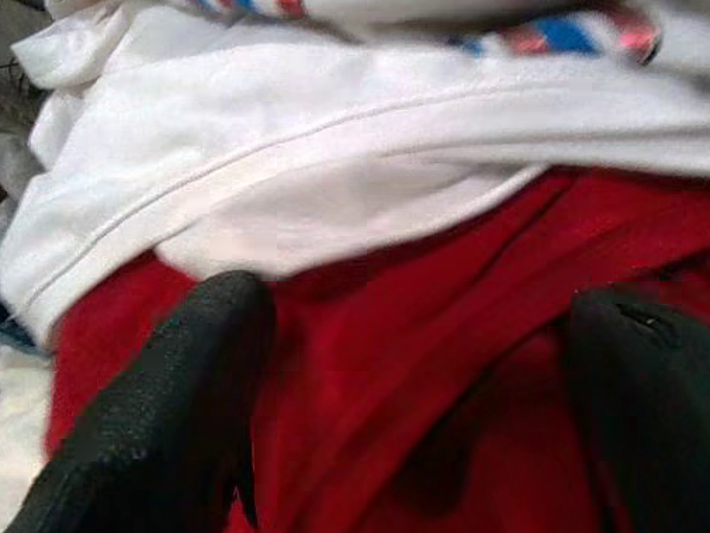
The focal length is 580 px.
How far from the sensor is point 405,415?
99 millimetres

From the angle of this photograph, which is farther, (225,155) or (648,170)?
(225,155)

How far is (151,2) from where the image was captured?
0.570 feet

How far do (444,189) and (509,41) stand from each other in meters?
0.031

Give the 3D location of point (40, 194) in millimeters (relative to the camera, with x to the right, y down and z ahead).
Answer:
(-95, -22, 173)

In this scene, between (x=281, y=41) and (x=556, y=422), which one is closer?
(x=556, y=422)

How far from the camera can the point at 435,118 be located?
10.7 cm

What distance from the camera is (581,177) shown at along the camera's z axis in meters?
0.104

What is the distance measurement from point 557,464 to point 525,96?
2.53 inches

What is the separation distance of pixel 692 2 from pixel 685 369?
0.206 ft

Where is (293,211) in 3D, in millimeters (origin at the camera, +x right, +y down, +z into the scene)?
(-13, -11, 120)

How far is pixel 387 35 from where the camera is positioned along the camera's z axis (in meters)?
0.125

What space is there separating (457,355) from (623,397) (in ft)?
0.097

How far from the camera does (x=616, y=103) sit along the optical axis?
9.7cm

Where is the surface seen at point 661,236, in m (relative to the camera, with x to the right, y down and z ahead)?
(0.054, -0.005, 0.098)

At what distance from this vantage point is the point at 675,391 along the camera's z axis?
68 mm

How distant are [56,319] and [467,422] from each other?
0.115 meters

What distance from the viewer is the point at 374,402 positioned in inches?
3.99

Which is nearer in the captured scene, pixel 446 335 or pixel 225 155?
pixel 446 335

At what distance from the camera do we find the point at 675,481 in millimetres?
67
